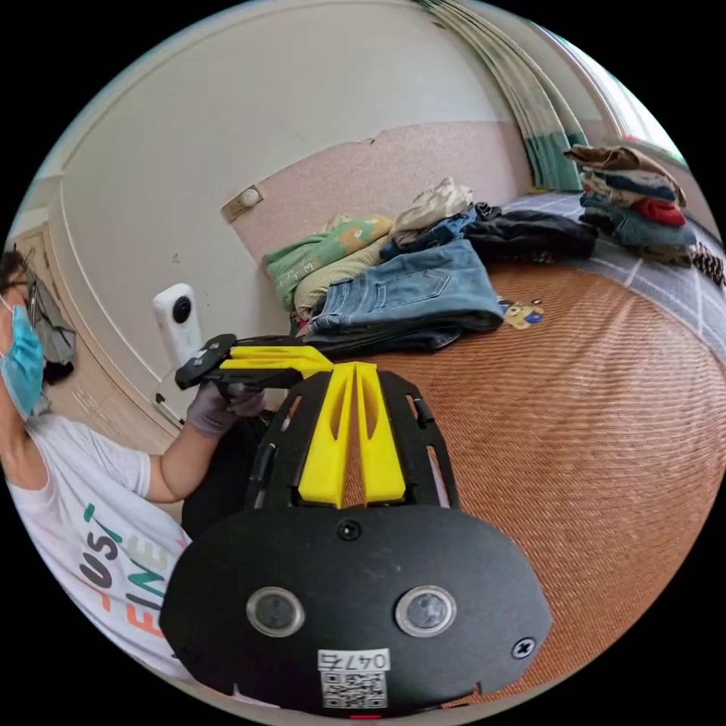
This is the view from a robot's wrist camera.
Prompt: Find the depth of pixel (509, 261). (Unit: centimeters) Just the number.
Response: 57.9

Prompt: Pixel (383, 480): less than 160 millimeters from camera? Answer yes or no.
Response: Yes

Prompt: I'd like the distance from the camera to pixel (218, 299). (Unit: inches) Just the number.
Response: 49.5

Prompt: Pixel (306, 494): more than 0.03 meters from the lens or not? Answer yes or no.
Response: Yes

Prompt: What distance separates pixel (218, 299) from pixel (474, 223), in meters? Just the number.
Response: 1.578

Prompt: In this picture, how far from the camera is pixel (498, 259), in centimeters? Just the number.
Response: 59.9

